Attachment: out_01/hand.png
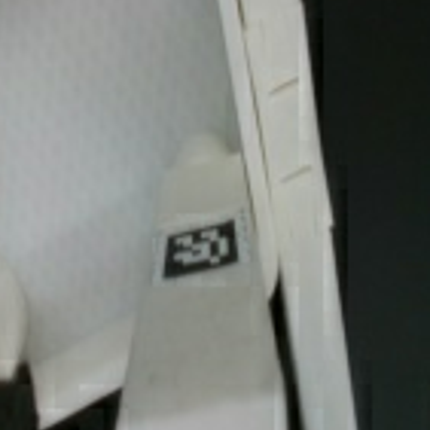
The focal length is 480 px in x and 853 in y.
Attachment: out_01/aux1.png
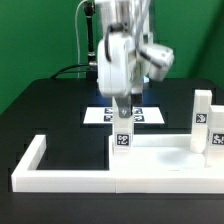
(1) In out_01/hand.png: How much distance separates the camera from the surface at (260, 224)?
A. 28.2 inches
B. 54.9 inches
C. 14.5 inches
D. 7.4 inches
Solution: D. 7.4 inches
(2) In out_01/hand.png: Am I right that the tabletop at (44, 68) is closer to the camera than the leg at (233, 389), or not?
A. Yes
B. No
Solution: B. No
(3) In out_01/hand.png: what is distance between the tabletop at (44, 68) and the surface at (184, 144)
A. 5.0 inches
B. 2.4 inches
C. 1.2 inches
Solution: B. 2.4 inches
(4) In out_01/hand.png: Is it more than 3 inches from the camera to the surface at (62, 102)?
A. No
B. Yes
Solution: B. Yes
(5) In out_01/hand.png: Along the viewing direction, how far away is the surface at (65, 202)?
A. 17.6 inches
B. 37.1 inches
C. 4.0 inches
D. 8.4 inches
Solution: D. 8.4 inches
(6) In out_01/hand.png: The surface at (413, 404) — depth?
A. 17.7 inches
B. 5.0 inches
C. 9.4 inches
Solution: C. 9.4 inches
